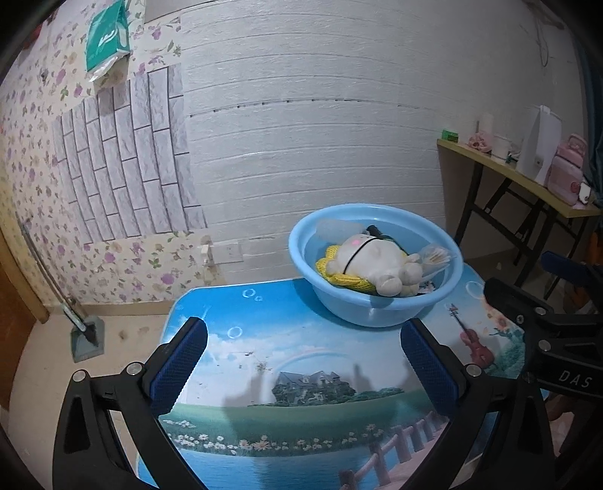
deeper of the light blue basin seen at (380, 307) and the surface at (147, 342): The surface at (147, 342).
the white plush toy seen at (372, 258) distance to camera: 22.0 centimetres.
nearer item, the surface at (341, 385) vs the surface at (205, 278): The surface at (341, 385).
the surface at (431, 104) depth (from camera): 61.4 centimetres.
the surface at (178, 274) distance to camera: 87.1 centimetres.
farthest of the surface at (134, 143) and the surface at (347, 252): The surface at (134, 143).
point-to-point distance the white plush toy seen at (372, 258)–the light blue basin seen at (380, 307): 5.0 centimetres.
